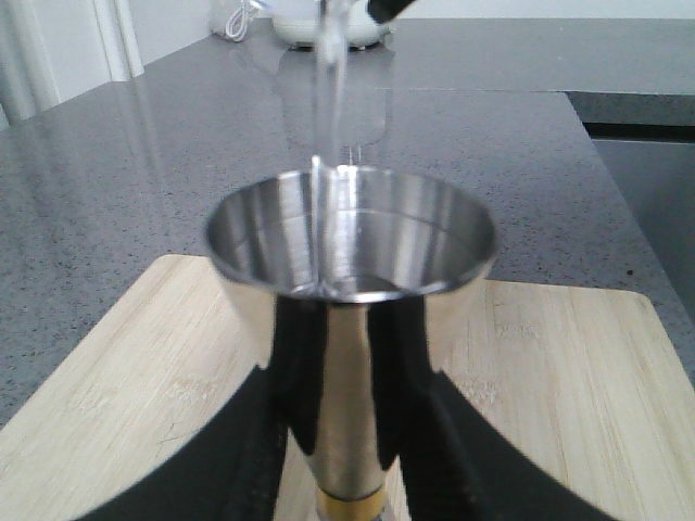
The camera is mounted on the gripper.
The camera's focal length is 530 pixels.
- measured depth of the jigger at (350, 283): 110 millimeters
- greater camera distance (point (83, 239), point (634, 23)): point (634, 23)
- the jigger at (350, 283) to point (404, 300) dist: 43 millimeters
- camera distance difference point (244, 408) vs point (404, 300): 20 millimeters
- point (50, 328) to point (83, 239) straight line: 102 millimeters
- point (367, 264) observed depth: 109 millimeters
- point (10, 263) → point (634, 23) length: 1155 millimeters
